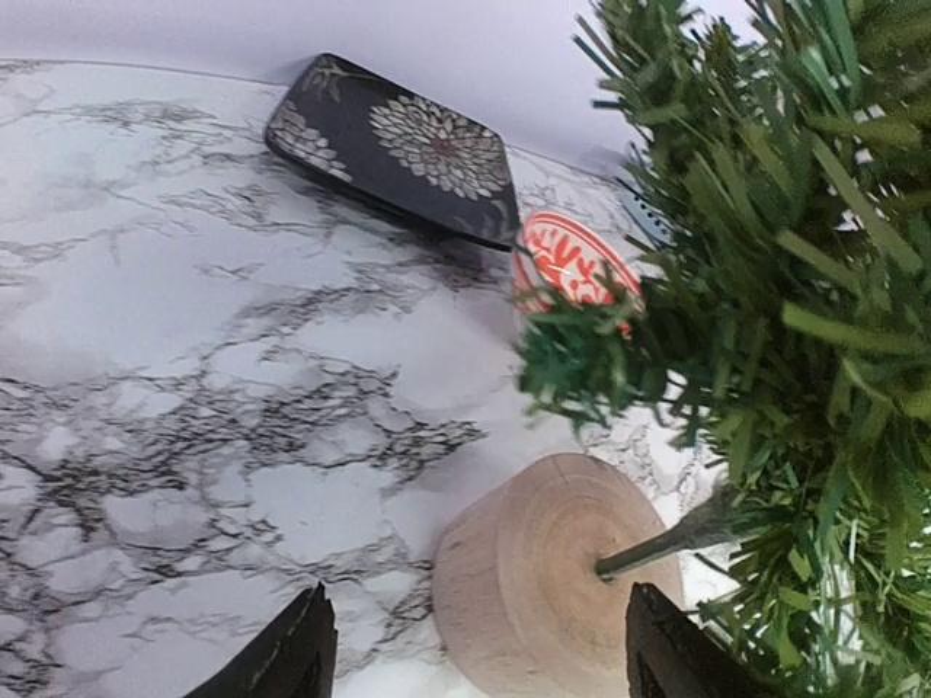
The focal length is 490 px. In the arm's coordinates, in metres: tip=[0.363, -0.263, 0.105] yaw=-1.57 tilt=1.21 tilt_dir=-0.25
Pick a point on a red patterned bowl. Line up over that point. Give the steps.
Red patterned bowl: pixel (557, 250)
Spot straight below the gripper: (337, 646)
Offset right in the picture ≈ 0.105 m
Offset up in the picture ≈ 0.260 m
Picture right, in the arm's axes = (cos(yaw), sin(yaw)) = (cos(-1.57), sin(-1.57)) = (0.001, -1.000)
Picture up, in the arm's axes = (-sin(yaw), cos(yaw)) = (1.000, 0.001)
Move = offset right · picture right + offset up · picture up = 0.105 · (0.001, -1.000) + 0.260 · (1.000, 0.001) = (0.260, -0.105) m
New position = tip + move = (0.363, -0.263) + (0.260, -0.105) = (0.623, -0.368) m
Distance to move = √(0.260² + (-0.105)²) = 0.280 m
Lined up already (within 0.02 m)? 0.280 ≥ 0.02, so no
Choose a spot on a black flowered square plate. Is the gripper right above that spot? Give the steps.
Black flowered square plate: pixel (357, 131)
Spot straight below the gripper: (337, 646)
Offset right in the picture ≈ -0.055 m (as if seen from straight overhead; perspective puts the point's pixel right of the landing spot)
Offset up in the picture ≈ 0.337 m
Picture right, in the arm's axes = (cos(yaw), sin(yaw)) = (cos(-1.57), sin(-1.57)) = (0.001, -1.000)
Picture up, in the arm's axes = (-sin(yaw), cos(yaw)) = (1.000, 0.001)
Move = offset right · picture right + offset up · picture up = -0.055 · (0.001, -1.000) + 0.337 · (1.000, 0.001) = (0.337, 0.055) m
New position = tip + move = (0.363, -0.263) + (0.337, 0.055) = (0.700, -0.208) m
Distance to move = √(0.337² + 0.055²) = 0.341 m
Lined up (within 0.02 m)? 0.341 ≥ 0.02, so no
